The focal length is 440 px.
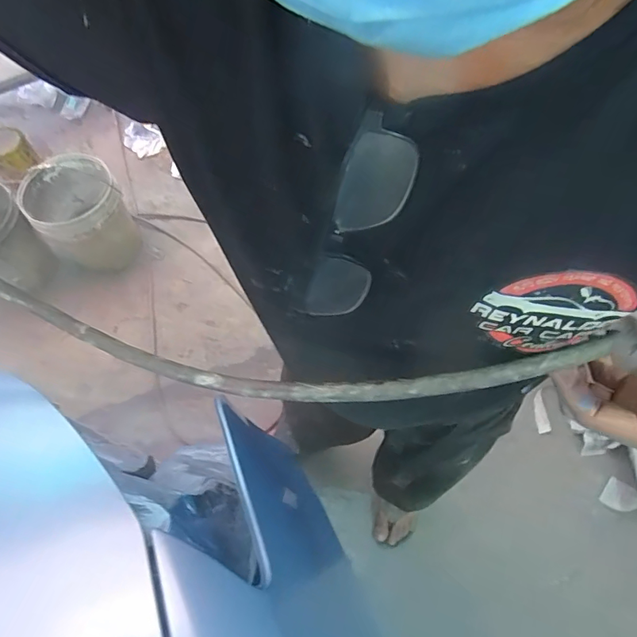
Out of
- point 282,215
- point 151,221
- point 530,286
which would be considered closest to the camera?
point 530,286

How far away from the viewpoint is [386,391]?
11.17 inches

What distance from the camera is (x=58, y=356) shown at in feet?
5.175

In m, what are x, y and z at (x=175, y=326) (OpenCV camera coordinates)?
(-0.545, 0.030, 1.696)

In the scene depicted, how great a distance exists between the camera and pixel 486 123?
0.617ft

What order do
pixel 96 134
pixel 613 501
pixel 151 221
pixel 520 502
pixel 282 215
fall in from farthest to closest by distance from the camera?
pixel 96 134 → pixel 151 221 → pixel 520 502 → pixel 613 501 → pixel 282 215

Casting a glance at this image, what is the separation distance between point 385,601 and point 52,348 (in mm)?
1612

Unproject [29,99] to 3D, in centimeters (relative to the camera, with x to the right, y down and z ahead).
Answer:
(-139.8, -105.6, 214.5)

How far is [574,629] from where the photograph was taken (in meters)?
1.549

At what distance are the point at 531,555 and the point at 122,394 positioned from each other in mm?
1520

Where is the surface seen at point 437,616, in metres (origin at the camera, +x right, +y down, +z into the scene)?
(0.473, 1.182, 1.762)

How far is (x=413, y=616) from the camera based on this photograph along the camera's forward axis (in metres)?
1.784

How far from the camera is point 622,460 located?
144.4 cm

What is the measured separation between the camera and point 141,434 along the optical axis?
4.641 ft

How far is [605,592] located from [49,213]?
7.894 feet

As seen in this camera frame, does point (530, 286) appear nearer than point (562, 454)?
Yes

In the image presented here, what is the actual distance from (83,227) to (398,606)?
1855 millimetres

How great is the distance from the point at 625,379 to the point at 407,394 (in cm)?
17.3

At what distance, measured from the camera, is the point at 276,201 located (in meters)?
0.285

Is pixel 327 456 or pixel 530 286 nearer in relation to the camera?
pixel 530 286

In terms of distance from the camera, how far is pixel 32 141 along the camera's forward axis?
205.8 cm

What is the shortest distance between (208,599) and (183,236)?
175.7cm

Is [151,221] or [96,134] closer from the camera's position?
[151,221]
